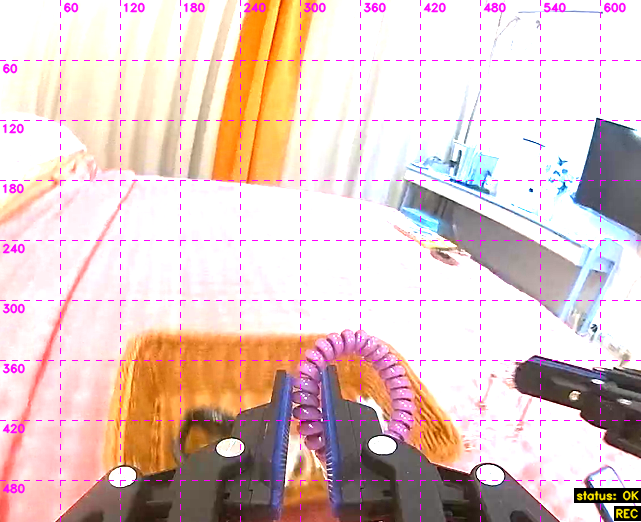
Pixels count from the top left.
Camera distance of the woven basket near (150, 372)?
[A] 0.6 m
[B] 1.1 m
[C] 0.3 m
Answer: C
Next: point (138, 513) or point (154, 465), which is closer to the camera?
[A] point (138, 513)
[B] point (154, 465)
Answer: A
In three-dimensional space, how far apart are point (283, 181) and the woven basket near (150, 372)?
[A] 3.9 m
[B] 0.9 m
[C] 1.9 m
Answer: C
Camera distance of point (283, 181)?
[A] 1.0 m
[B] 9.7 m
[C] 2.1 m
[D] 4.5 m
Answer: C
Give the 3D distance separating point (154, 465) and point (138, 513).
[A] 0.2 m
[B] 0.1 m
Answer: A
